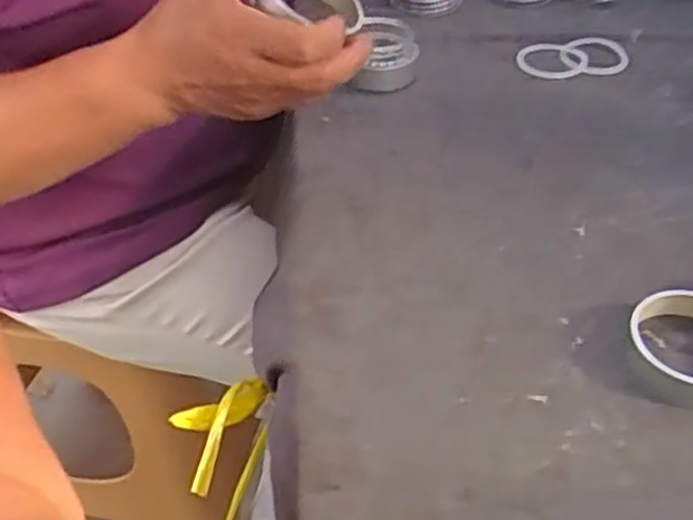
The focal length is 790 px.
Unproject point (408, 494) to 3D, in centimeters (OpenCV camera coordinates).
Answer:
(2.6, 10.1, 33.9)

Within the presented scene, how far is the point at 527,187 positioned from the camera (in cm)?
50.4

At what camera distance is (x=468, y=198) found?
500mm

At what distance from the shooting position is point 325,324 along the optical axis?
0.417m

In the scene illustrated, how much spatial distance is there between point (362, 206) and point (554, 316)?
0.476 ft

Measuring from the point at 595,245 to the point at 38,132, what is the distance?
345 mm

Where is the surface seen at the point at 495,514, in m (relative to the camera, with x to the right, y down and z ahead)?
(0.063, 0.107, 0.331)

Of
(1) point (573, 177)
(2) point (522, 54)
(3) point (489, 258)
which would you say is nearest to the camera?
(3) point (489, 258)

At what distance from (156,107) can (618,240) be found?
28.4 centimetres

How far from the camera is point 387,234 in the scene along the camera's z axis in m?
0.475

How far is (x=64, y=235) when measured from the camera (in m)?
0.650

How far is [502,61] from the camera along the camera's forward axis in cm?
61.8

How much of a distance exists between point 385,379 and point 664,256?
0.600 ft

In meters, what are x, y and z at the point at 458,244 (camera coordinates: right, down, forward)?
(0.066, -0.009, 0.463)

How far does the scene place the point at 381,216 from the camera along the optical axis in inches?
19.27

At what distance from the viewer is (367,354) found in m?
0.403

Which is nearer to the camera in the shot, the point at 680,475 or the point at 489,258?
the point at 680,475

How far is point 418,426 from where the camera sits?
0.369m

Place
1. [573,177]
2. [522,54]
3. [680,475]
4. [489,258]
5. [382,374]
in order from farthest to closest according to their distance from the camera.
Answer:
1. [522,54]
2. [573,177]
3. [489,258]
4. [382,374]
5. [680,475]

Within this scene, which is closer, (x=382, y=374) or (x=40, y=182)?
(x=382, y=374)

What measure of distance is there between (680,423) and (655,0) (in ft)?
1.479

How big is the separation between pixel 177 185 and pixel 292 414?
30.4cm

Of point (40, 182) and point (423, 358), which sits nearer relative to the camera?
point (423, 358)
